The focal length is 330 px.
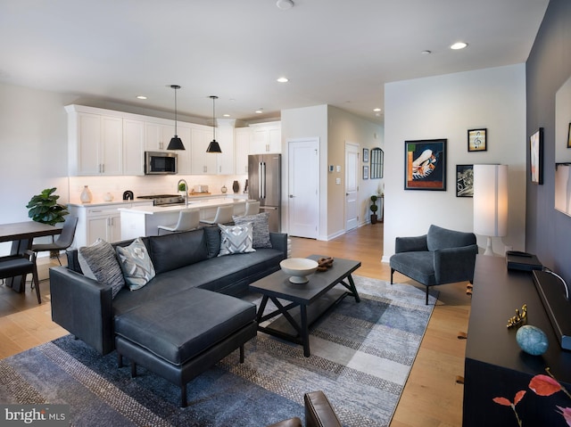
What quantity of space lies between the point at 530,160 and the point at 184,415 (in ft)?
13.9

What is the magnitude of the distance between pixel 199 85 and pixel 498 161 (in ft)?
14.6

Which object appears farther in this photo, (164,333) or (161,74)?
(161,74)

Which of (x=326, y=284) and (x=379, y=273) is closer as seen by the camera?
(x=326, y=284)

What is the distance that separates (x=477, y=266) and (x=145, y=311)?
251 centimetres

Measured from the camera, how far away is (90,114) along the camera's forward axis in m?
5.76

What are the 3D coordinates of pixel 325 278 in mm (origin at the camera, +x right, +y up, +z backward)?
(372, -610, -3082)

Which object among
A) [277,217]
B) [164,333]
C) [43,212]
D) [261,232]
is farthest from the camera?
[277,217]

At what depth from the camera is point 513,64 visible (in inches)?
165

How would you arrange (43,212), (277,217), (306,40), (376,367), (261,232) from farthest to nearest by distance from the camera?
(277,217) → (43,212) → (261,232) → (306,40) → (376,367)

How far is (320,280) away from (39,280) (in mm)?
3870

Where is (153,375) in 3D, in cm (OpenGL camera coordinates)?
(-94, -115, -233)

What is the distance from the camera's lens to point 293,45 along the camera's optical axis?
3.61 meters

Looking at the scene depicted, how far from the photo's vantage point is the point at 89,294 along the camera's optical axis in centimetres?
235

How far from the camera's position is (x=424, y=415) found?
6.38 ft

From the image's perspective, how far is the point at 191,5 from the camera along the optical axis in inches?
109

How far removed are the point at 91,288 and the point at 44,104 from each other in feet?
15.3

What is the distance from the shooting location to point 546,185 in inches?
113

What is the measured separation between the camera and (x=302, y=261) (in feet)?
10.3

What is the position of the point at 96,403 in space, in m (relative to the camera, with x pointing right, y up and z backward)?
(-1.16, -1.17, -2.03)

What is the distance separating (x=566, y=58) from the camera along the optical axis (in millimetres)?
2260

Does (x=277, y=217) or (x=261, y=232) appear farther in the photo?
(x=277, y=217)

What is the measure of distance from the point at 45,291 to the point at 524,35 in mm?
6036
